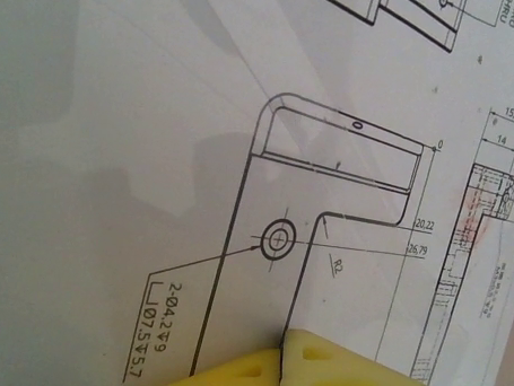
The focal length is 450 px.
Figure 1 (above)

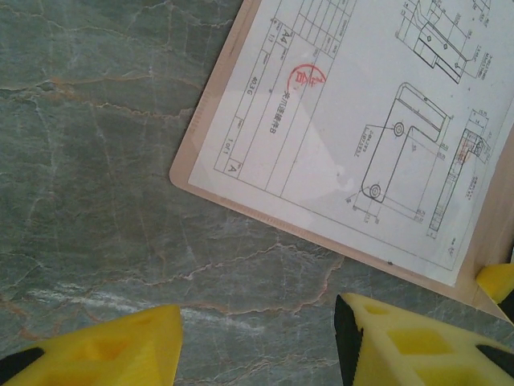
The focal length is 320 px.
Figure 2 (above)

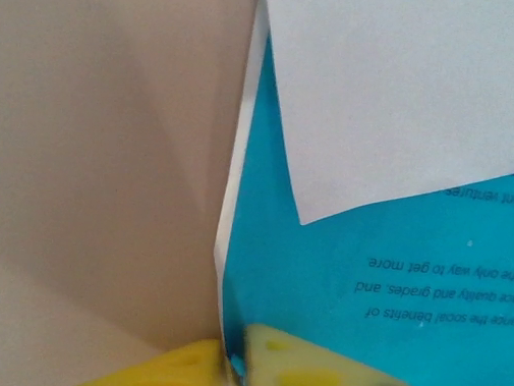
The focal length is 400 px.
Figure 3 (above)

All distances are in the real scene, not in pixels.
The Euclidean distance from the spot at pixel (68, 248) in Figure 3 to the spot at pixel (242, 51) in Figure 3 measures 5.6 cm.
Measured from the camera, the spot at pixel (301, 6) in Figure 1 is 7.6 cm away.
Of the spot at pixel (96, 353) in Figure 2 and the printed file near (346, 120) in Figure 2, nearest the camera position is the spot at pixel (96, 353) in Figure 2.
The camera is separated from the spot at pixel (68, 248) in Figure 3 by 8.4 cm.
